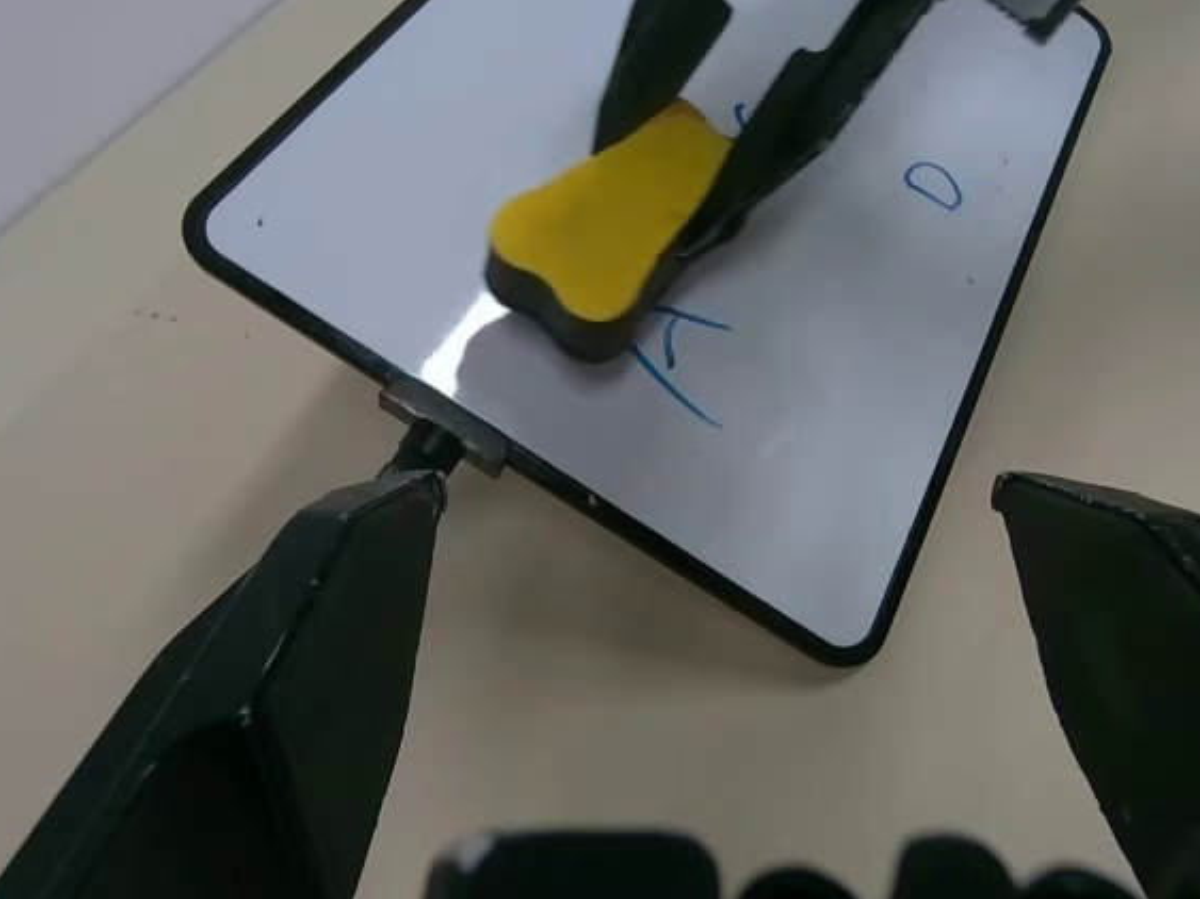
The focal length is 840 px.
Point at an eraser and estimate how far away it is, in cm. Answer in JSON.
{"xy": [606, 231], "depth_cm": 18.1}
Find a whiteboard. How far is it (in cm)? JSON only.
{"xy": [866, 339], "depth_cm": 22.0}
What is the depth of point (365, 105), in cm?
19.2
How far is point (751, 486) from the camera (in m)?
0.195
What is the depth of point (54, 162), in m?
0.283
